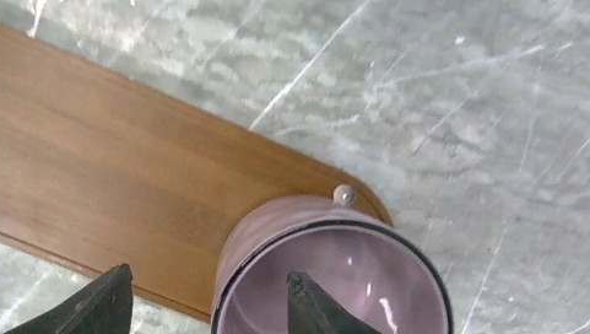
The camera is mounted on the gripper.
> How far off is pixel x=19, y=150 from whoever took this picture?
0.249 m
> How far off is pixel x=368, y=48 from whoever took this picture?
0.296 m
> How far off is pixel x=87, y=53 from whoever took this picture?
0.274 m
> How far off is pixel x=452, y=181 from whoever took this picture?
0.312 m
> How far off is pixel x=482, y=303 from whoever took this picture?
0.325 m
> How far off is pixel x=313, y=96 from whoever took this picture?
0.295 m
> Compute the norm of the vector from pixel x=87, y=53 to pixel x=482, y=303.
0.265 m
